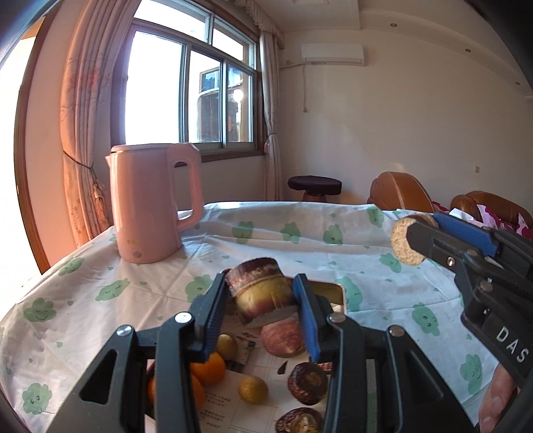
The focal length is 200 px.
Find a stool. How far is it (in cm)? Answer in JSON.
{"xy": [315, 187], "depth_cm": 198.6}
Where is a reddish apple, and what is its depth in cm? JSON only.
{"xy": [283, 336], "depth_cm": 16.1}
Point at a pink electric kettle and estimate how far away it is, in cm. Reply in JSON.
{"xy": [153, 203], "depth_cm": 32.1}
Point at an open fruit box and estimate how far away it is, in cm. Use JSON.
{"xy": [328, 288], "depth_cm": 22.4}
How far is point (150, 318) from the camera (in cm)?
21.0
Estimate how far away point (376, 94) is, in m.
1.76
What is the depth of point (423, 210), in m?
1.01
